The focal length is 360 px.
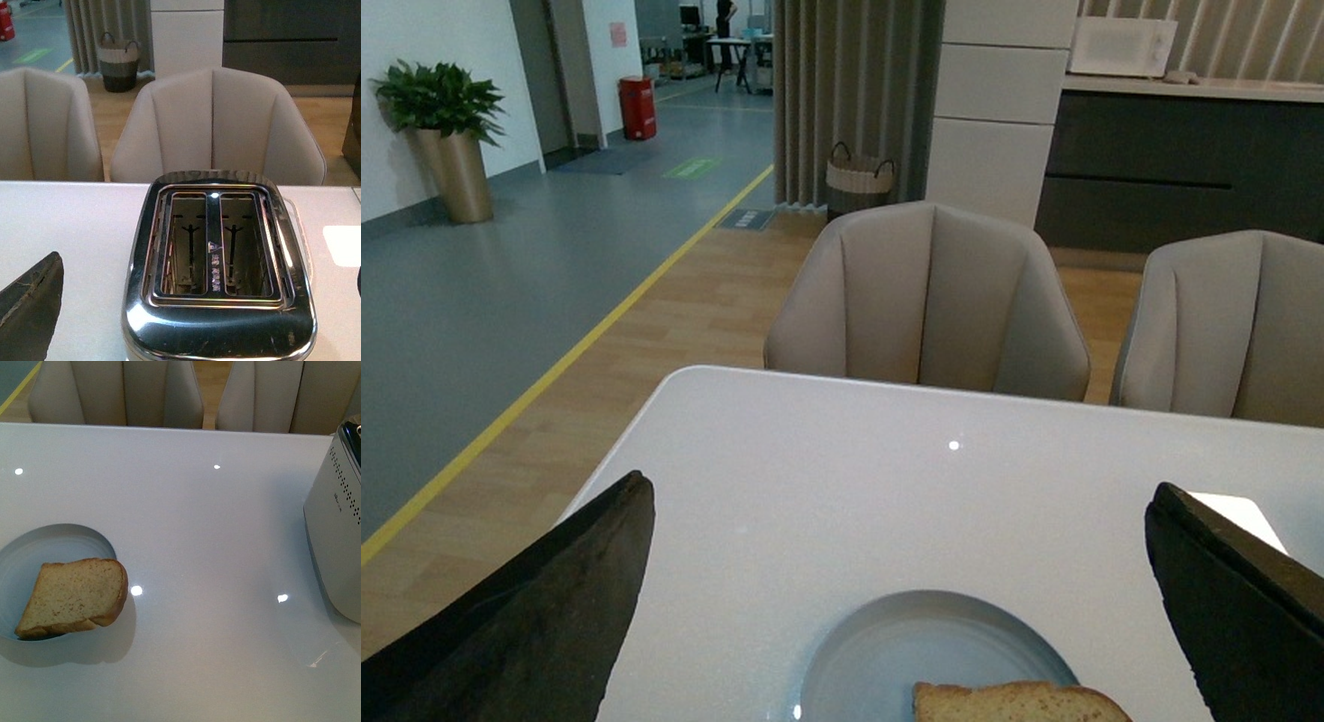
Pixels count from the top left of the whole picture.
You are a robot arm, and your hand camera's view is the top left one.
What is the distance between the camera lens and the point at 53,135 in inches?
37.46

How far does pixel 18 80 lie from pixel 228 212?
78.2cm

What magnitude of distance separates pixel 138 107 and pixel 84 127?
0.144m

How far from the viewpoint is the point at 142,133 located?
854 millimetres

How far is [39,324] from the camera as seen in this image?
0.276ft

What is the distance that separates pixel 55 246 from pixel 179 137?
42.1 cm

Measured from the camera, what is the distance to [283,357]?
0.242 m

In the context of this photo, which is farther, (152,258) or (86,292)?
(86,292)

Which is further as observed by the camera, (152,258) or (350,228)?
(350,228)

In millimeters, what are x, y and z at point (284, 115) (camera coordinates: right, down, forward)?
(249, -154, 862)

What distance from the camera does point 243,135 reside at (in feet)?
2.981

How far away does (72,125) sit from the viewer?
0.910 m

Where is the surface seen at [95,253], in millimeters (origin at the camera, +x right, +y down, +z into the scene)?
(-145, 124, 608)

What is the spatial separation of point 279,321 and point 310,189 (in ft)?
1.794

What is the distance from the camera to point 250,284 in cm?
43.5

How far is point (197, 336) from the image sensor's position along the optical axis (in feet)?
0.829

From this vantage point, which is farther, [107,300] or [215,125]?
[215,125]
